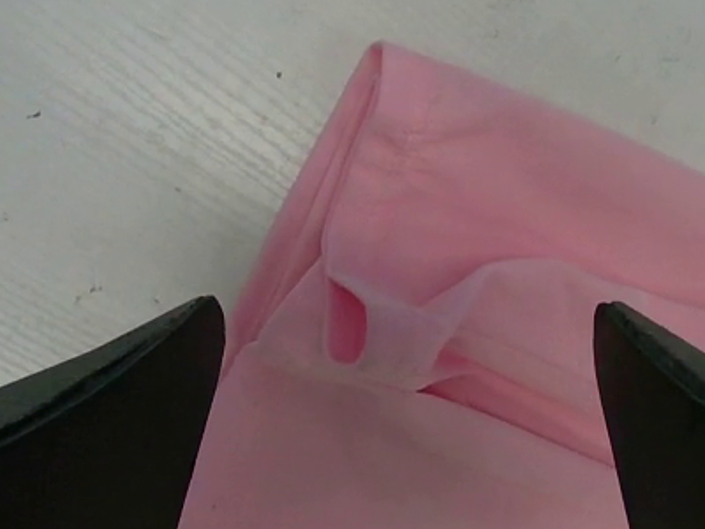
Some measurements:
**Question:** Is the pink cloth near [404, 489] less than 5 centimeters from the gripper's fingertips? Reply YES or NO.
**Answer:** NO.

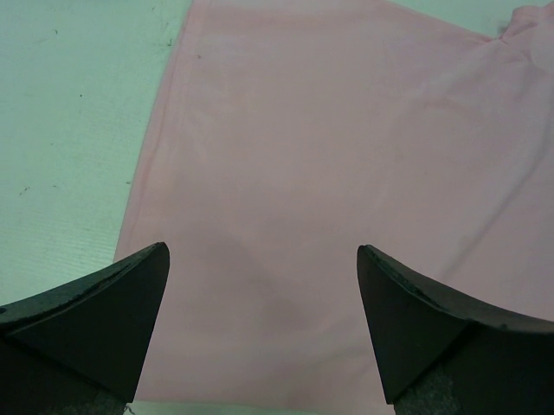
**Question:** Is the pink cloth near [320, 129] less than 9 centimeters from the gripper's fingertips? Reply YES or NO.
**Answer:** NO.

